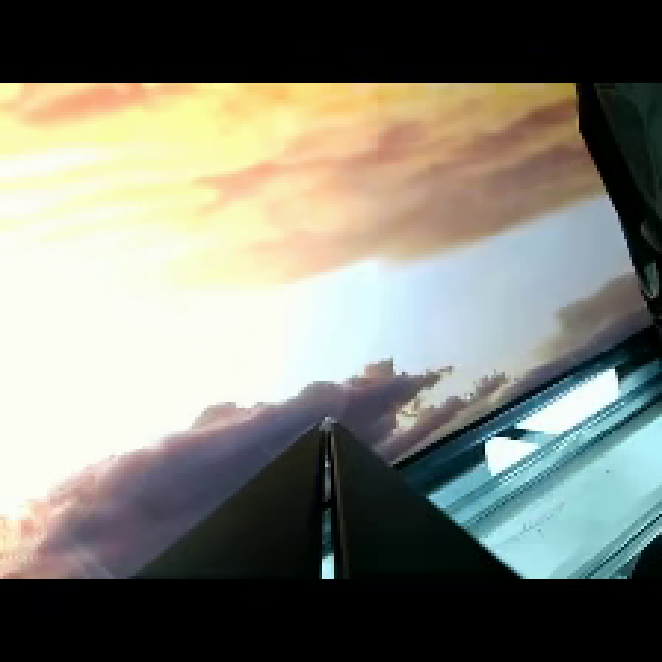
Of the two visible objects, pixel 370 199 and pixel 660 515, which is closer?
pixel 370 199

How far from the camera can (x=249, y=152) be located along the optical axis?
0.343m

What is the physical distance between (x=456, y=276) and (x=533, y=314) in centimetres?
7.8

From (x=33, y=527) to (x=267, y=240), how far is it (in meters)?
0.169

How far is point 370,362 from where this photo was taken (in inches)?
15.70

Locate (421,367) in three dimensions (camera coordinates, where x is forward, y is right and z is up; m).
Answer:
(0.421, 0.067, -0.015)

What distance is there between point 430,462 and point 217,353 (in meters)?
0.162

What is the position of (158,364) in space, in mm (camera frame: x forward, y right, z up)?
(326, -69, -10)

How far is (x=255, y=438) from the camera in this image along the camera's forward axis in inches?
14.10

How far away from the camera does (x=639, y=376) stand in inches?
21.70

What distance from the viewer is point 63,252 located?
0.977 feet

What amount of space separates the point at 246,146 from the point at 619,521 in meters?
0.415

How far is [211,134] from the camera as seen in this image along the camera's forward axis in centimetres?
33.0

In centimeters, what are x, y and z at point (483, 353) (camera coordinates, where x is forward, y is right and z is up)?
(45.1, 11.1, -0.7)

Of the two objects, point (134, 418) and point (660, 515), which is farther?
point (660, 515)

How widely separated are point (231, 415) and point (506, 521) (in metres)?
0.231

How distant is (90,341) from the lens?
0.307 metres

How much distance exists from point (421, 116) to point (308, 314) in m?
0.136

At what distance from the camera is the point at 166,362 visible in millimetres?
329

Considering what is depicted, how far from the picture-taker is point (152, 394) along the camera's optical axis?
1.069 ft

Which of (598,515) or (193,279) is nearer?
(193,279)
